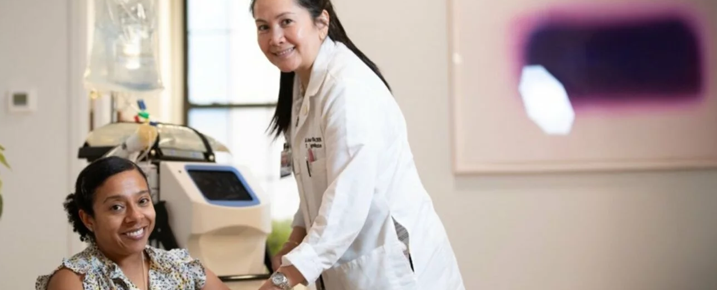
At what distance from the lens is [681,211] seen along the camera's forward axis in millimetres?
3687

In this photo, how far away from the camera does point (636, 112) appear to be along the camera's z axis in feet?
12.1

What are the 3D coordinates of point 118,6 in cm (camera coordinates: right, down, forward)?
(-77, -44, 315)

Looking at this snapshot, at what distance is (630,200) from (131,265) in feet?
7.99

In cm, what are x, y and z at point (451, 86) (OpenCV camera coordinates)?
(35, -22, 371)

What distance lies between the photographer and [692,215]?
12.1 ft

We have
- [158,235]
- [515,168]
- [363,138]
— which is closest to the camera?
[363,138]

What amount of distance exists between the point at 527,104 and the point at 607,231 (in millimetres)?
571

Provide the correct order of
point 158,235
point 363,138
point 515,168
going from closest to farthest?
point 363,138 < point 158,235 < point 515,168

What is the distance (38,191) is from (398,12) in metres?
1.60

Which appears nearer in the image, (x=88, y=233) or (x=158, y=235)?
(x=88, y=233)

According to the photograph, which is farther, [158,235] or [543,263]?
[543,263]

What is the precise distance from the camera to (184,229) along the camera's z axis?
2.51m

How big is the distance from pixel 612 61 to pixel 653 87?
184 millimetres

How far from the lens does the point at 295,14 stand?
5.80ft

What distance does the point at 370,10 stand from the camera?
3.75 m

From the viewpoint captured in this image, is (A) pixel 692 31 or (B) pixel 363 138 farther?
(A) pixel 692 31

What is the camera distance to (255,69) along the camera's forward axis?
4.95 m

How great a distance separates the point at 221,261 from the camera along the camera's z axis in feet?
8.44

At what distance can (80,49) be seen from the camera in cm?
396

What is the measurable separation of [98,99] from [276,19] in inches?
94.8

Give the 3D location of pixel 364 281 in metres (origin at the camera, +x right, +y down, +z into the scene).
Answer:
(0.01, 0.24, 1.74)

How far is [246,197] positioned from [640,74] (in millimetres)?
1798
